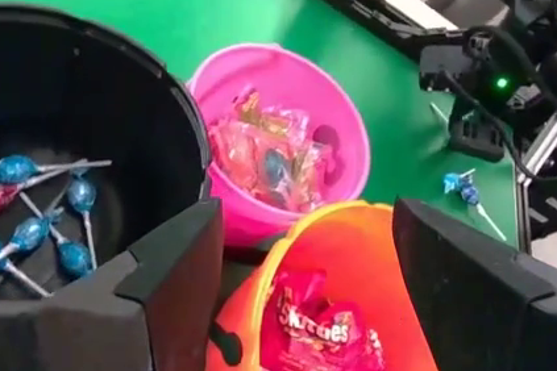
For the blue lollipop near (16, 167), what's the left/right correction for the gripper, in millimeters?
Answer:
199 millimeters left
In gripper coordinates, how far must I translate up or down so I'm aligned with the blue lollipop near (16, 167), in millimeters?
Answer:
66 millimeters down
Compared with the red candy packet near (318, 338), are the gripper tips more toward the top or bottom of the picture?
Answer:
Top
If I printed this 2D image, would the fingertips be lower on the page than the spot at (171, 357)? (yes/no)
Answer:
No
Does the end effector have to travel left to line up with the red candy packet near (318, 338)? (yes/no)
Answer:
No
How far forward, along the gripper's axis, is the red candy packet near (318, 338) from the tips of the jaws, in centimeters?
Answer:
12.3 centimeters
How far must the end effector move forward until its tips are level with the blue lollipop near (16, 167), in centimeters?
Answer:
18.7 centimeters
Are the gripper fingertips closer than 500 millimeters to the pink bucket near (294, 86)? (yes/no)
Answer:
Yes
